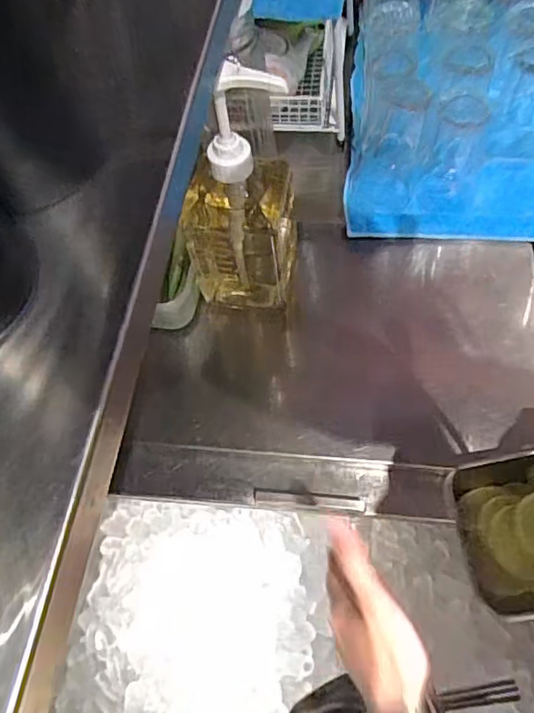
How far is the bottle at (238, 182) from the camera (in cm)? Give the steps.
Edge pixels: (234, 58), (234, 308)
Physical span ≈ 24.8 cm
Apparent span = 308 - 58 = 250 px
Focal length ≈ 570 px
Depth = focal length × physical span / apparent span = 570 × 24.8 / 250 = 56.5 cm
